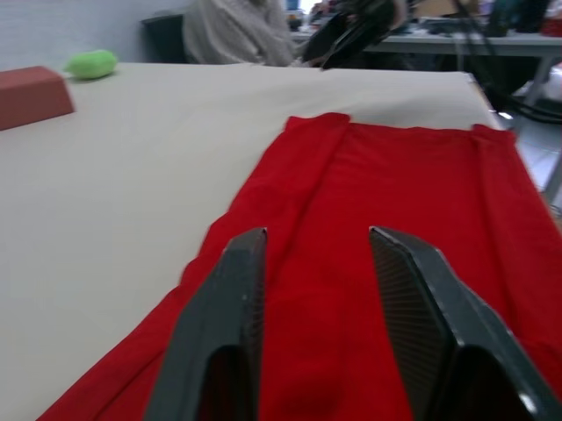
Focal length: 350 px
distance camera to the spot at (81, 69): 0.75 m.
the spot at (516, 168) depth estimate: 0.31 m.
distance camera to the spot at (106, 61): 0.79 m.
